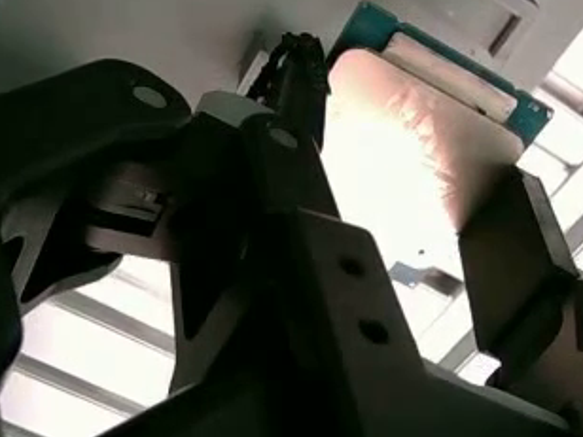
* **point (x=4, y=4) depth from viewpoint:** 21.0 centimeters
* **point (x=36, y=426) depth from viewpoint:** 31.8 centimeters
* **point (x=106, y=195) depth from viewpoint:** 10.8 centimeters
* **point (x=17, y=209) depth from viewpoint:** 9.0 centimeters
